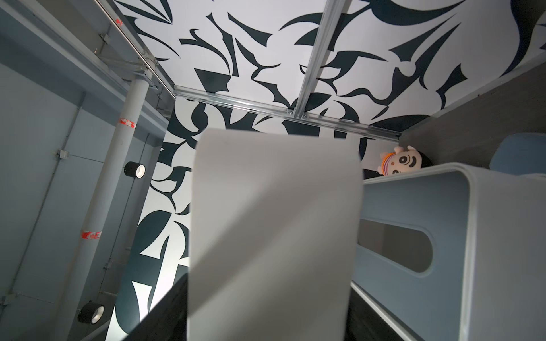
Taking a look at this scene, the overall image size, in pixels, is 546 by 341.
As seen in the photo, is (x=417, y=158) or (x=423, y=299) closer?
(x=423, y=299)

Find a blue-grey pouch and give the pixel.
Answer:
(517, 153)

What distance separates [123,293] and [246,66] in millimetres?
862

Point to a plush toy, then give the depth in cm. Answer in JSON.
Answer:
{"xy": [401, 162], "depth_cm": 55.7}

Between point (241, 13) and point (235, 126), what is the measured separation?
0.406 metres

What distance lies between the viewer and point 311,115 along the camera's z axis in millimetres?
770

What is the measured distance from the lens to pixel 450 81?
47.1 cm

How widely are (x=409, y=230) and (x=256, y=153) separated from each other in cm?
18.9

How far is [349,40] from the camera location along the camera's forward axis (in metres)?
0.438

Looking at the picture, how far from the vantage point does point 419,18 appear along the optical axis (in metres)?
0.364

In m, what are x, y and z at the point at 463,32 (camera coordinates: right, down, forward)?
(0.385, -0.251, 0.367)

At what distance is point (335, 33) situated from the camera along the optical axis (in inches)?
16.93

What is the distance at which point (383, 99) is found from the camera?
1.945 ft

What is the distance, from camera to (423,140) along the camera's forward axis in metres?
0.606

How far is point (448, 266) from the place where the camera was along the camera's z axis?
0.123 m

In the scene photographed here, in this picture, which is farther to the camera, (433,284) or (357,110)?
(357,110)

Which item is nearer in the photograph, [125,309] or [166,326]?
[166,326]

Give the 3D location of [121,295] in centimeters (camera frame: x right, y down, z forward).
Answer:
(-52.0, 42.0, 69.9)

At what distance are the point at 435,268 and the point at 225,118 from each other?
0.780m
